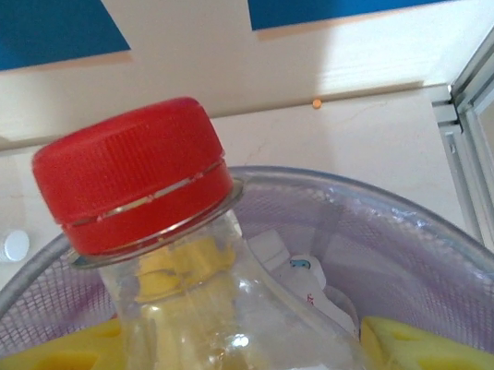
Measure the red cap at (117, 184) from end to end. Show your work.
Real size ≈ 3.3 cm
Endpoints: (50, 211), (220, 145)
Apparent size = √((220 - 50)² + (211 - 145)²) = 182 px
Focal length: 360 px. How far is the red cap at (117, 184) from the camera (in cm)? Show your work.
Depth = focal length × real size / apparent size = 360 × 3.3 / 182 = 6.5 cm
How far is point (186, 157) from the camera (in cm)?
6.4
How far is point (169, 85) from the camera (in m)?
0.423
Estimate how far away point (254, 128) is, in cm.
46.7
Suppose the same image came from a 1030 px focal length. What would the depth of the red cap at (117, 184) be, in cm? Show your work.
Depth = focal length × real size / apparent size = 1030 × 3.3 / 182 = 18.7 cm
